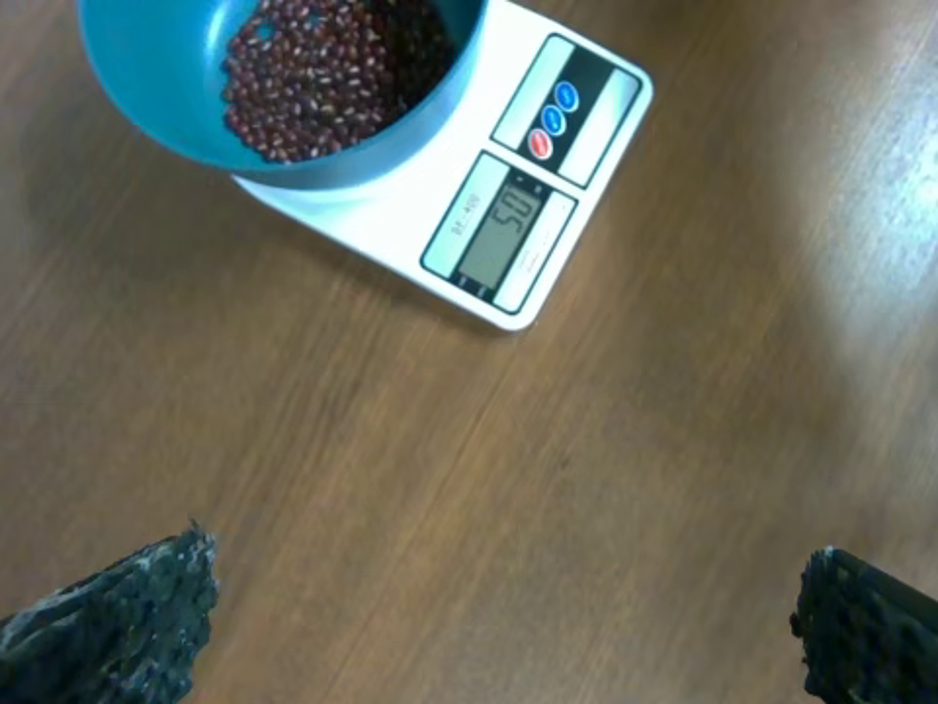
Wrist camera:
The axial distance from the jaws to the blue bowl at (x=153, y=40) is nine inches.
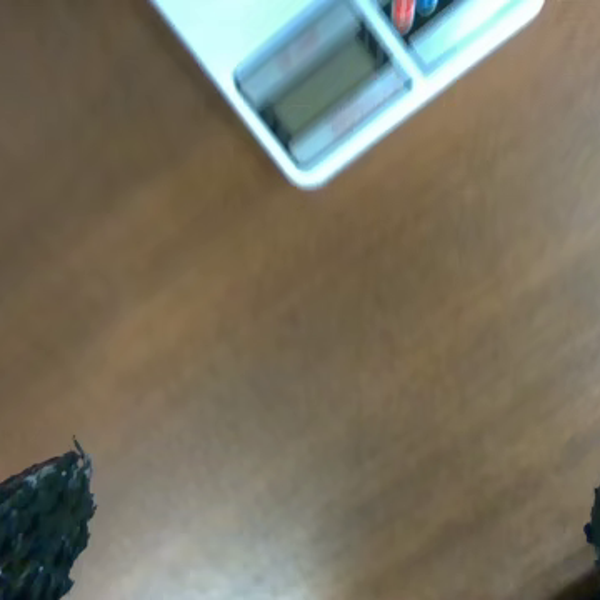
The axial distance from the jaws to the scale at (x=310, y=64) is eight inches.
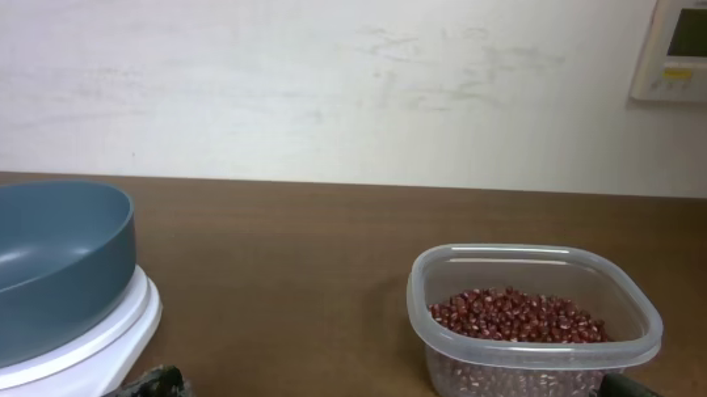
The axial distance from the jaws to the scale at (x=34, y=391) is five inches.
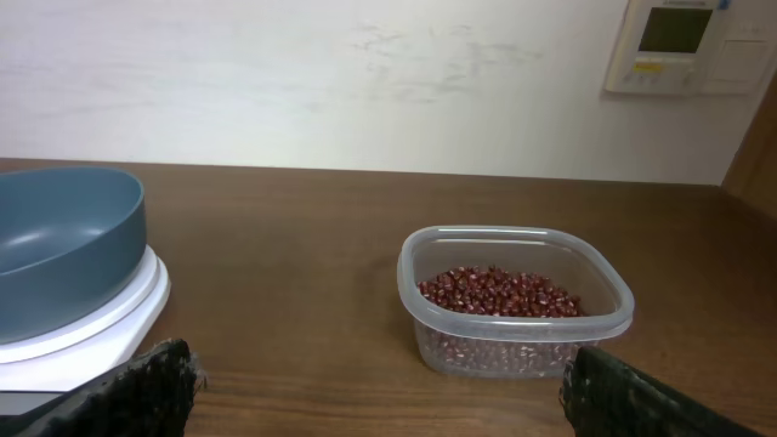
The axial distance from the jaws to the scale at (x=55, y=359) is five inches.
